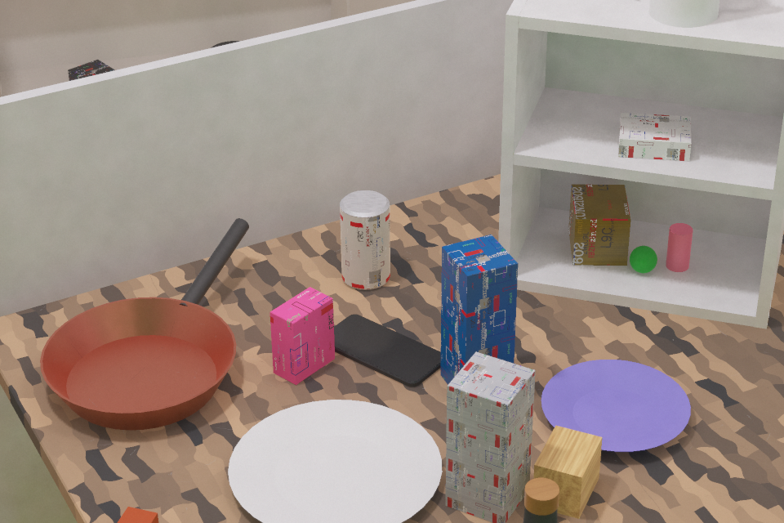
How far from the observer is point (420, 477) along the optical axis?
74.79 inches

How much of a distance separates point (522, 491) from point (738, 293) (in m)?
0.497

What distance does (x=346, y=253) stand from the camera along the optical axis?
2215 millimetres

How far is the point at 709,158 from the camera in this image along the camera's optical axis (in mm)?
2113

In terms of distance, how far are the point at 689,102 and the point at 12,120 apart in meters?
0.889

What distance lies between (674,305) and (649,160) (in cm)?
20.3

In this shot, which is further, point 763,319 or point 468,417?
point 763,319

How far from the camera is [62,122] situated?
7.049ft

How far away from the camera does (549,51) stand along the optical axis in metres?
2.248

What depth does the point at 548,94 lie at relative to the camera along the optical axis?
226.2 centimetres

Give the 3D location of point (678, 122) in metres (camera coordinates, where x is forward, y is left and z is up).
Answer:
(2.134, -0.367, 0.178)

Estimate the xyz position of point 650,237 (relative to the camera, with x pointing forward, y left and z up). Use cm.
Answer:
(231.4, -36.0, 3.4)

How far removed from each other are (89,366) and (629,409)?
0.674m

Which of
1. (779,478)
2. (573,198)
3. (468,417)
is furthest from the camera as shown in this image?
(573,198)

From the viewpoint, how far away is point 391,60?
92.60 inches

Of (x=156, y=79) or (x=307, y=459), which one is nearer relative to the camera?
(x=307, y=459)

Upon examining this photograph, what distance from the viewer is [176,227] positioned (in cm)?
231.6
